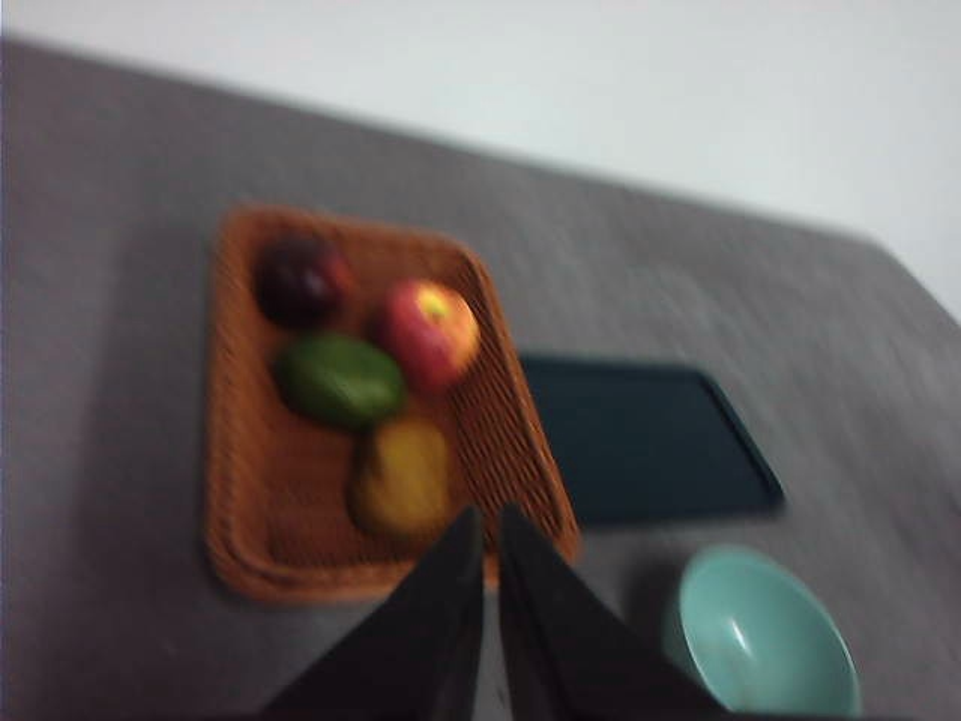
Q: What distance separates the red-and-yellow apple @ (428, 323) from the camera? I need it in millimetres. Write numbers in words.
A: Four hundred forty-three millimetres.
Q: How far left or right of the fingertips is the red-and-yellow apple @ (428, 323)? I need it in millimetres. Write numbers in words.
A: Forty-two millimetres to the left.
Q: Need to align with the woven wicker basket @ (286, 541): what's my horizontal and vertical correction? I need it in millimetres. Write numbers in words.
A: One hundred thirteen millimetres to the left / one hundred fifty-two millimetres down.
